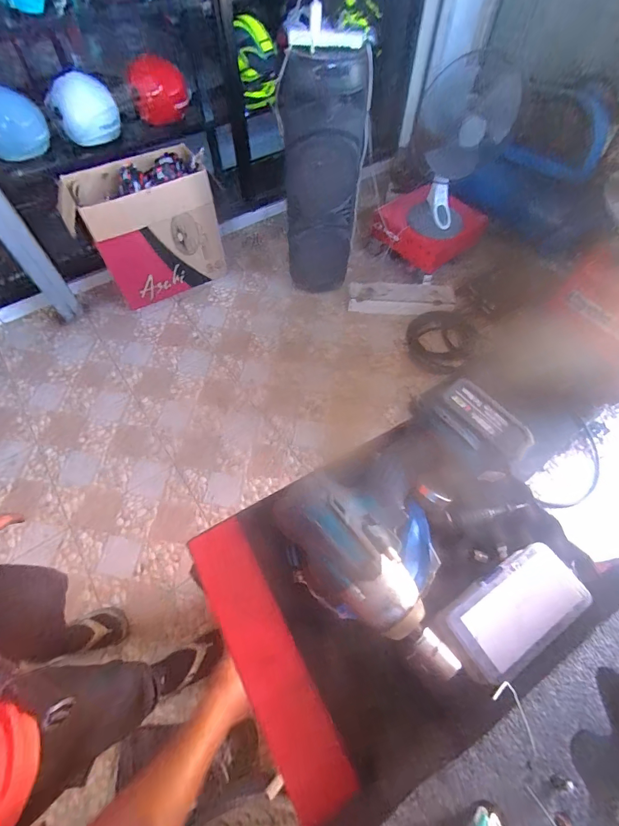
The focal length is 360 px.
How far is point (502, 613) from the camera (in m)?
0.33
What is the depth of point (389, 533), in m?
0.35
